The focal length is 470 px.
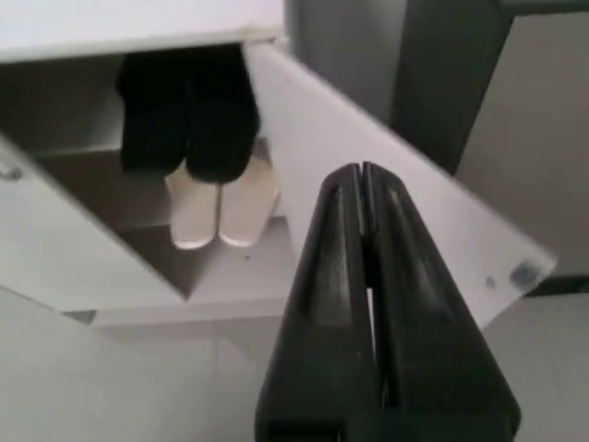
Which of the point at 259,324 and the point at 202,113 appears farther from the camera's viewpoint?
the point at 259,324

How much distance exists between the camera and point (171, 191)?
2.705ft

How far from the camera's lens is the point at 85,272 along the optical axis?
82.7 centimetres

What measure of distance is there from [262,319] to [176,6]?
88.5 cm

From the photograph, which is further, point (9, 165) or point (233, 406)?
point (233, 406)

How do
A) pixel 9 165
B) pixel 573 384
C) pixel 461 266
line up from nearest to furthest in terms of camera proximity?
pixel 461 266 → pixel 9 165 → pixel 573 384

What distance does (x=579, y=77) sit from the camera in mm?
410

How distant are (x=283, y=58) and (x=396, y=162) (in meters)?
0.119

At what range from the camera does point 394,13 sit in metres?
0.725

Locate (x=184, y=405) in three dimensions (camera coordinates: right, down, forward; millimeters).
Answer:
(-250, 421, 1118)

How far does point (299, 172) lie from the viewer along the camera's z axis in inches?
19.26

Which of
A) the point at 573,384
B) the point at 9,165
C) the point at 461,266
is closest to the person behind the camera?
the point at 461,266

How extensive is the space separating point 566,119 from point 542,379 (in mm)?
803

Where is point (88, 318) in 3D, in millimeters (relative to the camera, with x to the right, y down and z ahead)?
(-482, 228, 1158)

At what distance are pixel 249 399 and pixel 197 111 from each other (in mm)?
744

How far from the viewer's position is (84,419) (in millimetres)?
1128

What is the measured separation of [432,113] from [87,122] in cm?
44.4

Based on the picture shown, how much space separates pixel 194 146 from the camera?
23.21 inches

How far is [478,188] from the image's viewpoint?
22.89 inches

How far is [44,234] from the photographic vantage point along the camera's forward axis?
67.5 centimetres

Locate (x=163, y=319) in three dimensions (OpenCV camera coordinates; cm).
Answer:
(-30.7, 23.4, 115.7)

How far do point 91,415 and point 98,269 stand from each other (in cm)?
50.0

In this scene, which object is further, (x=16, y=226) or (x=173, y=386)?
(x=173, y=386)
